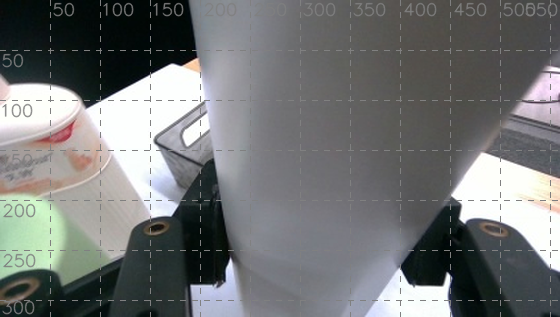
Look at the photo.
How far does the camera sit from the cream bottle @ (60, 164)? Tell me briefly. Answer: The depth of the cream bottle @ (60, 164) is 8.1 in.
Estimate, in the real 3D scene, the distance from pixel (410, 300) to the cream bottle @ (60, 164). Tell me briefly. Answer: Pixel (410, 300) and the cream bottle @ (60, 164) sit about 12.2 in from each other.
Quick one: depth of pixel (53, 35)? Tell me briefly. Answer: Measured from the camera, pixel (53, 35) is 28.4 in away.
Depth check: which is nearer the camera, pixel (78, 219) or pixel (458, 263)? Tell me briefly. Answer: In the depth comparison of pixel (78, 219) and pixel (458, 263), the closer one is pixel (458, 263).
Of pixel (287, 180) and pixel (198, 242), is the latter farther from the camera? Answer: Yes
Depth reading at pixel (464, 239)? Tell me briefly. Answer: In this image, the depth of pixel (464, 239) is roughly 2.7 in.
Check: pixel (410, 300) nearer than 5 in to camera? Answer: No
